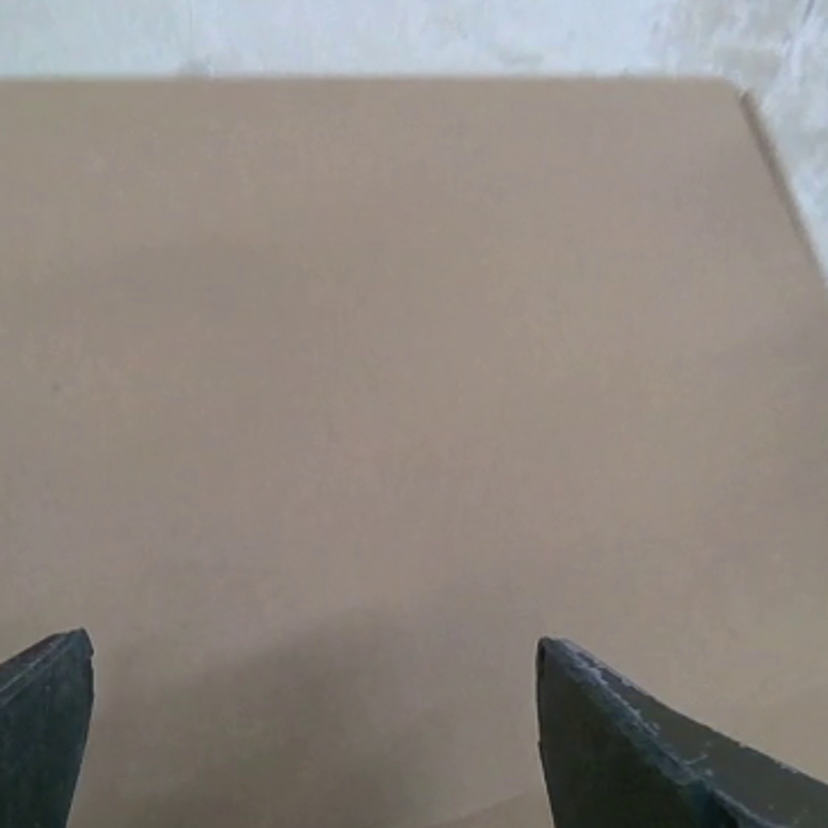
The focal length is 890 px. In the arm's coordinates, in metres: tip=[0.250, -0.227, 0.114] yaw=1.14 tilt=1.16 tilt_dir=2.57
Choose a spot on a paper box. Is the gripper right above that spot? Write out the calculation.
Paper box: at (323, 389)
Where the gripper would land: (261, 680)
Error right in the image: about 0.011 m
Error up in the image: about 0.067 m
Image right, in the arm's axes = (cos(yaw), sin(yaw)) = (cos(1.14), sin(1.14)) = (0.418, 0.909)
Image up, in the arm's axes = (-sin(yaw), cos(yaw)) = (-0.909, 0.418)
Move = error right * image right + error up * image up = 0.011 * (0.418, 0.909) + 0.067 * (-0.909, 0.418) = (-0.056, 0.038) m
New position = tip + move = (0.250, -0.227) + (-0.056, 0.038) = (0.194, -0.189) m
Distance to move = sqrt((-0.056)^2 + 0.038^2) = 0.068 m
Lined up (within 0.02 m)? 0.068 >= 0.02, so no
